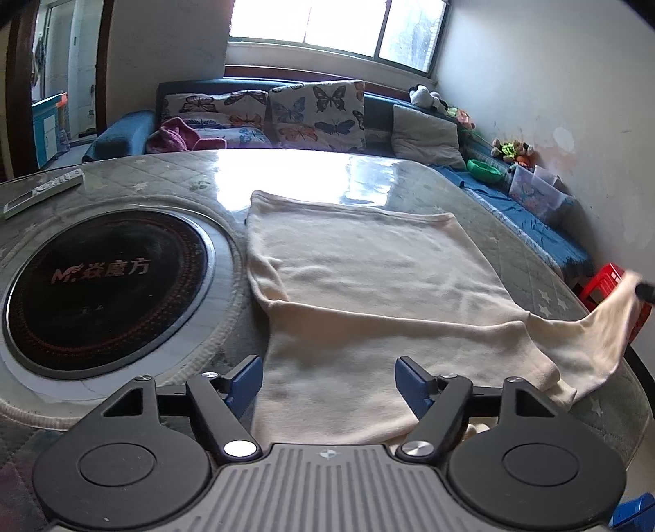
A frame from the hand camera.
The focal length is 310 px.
Along the viewing direction, how far away is the surface at 290,105? A rough figure will do.
Answer:
The depth is 1.56m.
I want to know how far the black round hotplate at 102,287 is from the camera. A rough figure will do.
Answer:
Approximately 0.22m.
the depth at the cream sweater at 369,287? A rough figure will do.
Answer:
Somewhere near 0.27m.
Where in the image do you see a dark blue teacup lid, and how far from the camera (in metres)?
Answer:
I can't see the dark blue teacup lid here.
